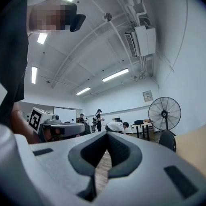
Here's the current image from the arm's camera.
Q: distance camera point <116, 111>
Roughly is fine. Tell me briefly.
A: Looks like 13 ft.
Q: How distant is point <152, 133> from point <116, 94>? Roughly is fine. Tell me briefly.
A: Best guess: 10 ft.
Q: How far off is point <117, 119> from point <141, 155>? Roughly is fine. Answer in a sentence.
A: The distance is about 13 ft.
Q: Is point <61, 97> nearer than 8.8 ft to the camera or not?
A: nope
Q: Ranking point <116, 94> and point <118, 67> by distance from the camera, which comes out farther? Answer in a sentence.
A: Point <116, 94> is further away.
Q: Guess how far point <152, 133> is from the lens. Roughly is fine. Answer in a sentence.
A: I'd say 7 ft.
